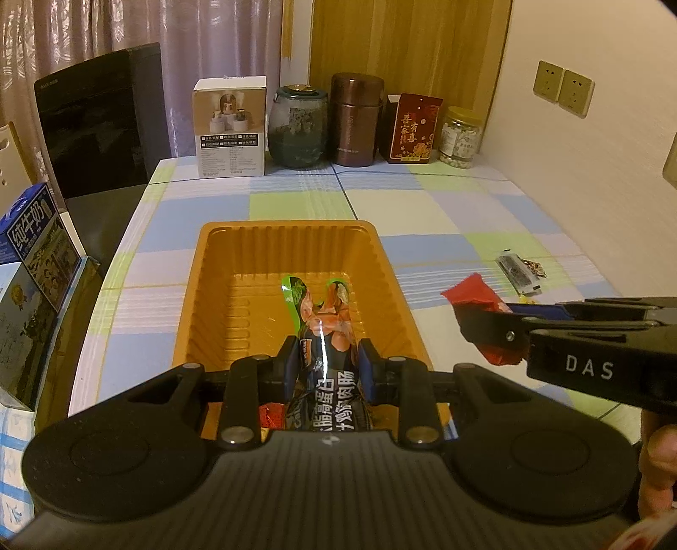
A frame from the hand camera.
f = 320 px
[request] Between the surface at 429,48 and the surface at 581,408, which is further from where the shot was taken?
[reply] surface at 429,48
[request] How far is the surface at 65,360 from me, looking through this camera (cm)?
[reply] 57.9
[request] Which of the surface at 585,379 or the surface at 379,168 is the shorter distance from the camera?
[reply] surface at 585,379
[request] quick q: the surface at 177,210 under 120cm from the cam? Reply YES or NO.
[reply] YES
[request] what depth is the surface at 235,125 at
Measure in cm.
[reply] 51.7
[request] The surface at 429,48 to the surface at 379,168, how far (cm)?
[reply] 33.2
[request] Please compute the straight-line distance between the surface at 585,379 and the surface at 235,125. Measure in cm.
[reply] 59.1
